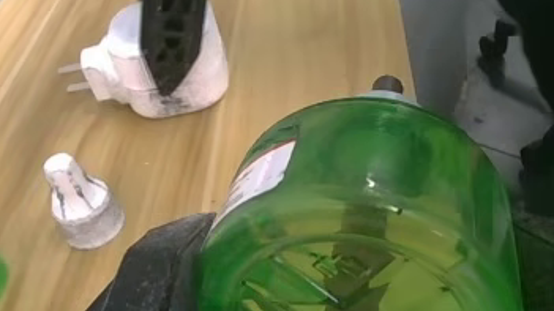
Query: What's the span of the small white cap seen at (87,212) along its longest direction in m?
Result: 0.044 m.
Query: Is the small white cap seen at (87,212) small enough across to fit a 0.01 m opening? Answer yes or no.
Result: No.
